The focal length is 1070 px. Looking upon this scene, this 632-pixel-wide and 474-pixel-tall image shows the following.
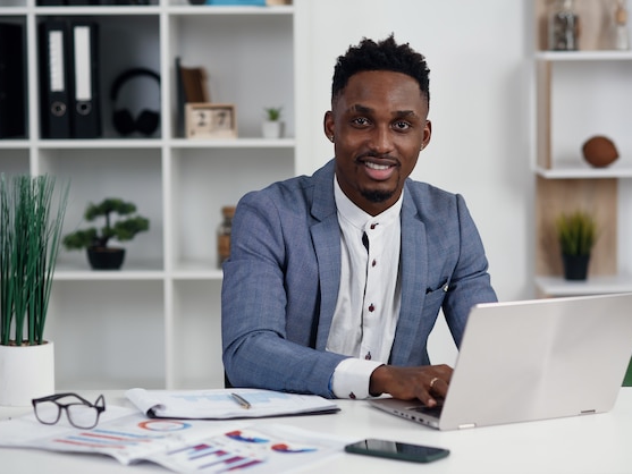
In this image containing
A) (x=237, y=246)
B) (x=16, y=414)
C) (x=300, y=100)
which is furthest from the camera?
(x=300, y=100)

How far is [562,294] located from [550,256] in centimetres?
23

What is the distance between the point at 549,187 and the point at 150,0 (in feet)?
4.93

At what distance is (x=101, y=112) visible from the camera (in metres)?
3.61

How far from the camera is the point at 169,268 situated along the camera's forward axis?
3.48 m

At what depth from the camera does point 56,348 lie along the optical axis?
12.4 ft

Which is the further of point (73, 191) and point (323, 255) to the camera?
point (73, 191)

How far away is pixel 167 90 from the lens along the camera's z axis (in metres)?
3.44

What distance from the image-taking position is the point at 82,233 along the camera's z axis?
3.52 m

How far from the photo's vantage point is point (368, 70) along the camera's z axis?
7.01ft

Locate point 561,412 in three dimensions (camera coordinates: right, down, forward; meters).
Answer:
(0.37, 0.27, 1.63)

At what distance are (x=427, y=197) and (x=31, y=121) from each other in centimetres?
166

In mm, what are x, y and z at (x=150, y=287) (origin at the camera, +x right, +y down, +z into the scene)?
(-583, 178, 3768)

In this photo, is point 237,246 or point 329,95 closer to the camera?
point 237,246

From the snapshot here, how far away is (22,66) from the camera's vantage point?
3.51m

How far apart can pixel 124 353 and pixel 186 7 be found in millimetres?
1231

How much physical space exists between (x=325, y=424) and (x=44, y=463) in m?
0.41

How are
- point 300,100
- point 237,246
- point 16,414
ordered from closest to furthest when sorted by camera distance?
point 16,414
point 237,246
point 300,100

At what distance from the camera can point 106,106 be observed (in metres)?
3.66

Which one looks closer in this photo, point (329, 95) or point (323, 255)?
point (323, 255)

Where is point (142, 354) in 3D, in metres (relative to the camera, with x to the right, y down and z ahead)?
(-0.61, 0.41, 3.77)

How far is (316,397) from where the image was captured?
5.61ft

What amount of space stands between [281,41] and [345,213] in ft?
5.27
